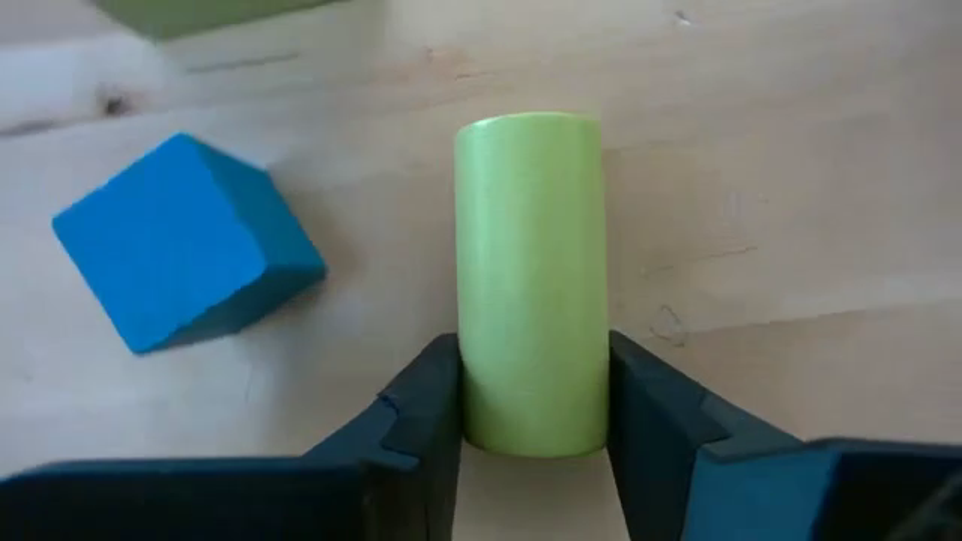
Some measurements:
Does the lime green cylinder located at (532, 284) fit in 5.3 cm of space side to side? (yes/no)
Yes

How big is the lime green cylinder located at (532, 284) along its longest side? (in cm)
5.9 cm

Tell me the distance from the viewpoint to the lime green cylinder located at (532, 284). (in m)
0.081 m

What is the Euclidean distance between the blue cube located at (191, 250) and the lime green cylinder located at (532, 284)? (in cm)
5.8 cm

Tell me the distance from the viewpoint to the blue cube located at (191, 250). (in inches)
3.2 in

